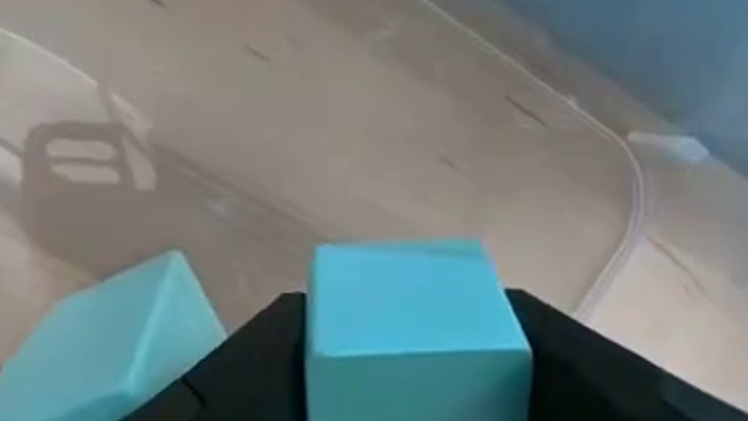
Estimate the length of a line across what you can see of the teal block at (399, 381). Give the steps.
True size ≈ 2.9 cm
Edge pixels: (308, 385), (530, 376)
Size in pixels = √((530 − 308)² + (385 − 376)²) = 222 px
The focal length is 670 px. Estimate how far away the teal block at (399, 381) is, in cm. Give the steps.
Depth = focal length × true size ÷ size in pixels = 670 × 2.9 ÷ 222 = 8.8 cm
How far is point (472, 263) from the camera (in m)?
0.105
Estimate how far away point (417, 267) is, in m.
0.104
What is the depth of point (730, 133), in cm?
15.6
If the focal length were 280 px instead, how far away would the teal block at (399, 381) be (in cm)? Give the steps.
Depth = focal length × true size ÷ size in pixels = 280 × 2.9 ÷ 222 = 3.7 cm
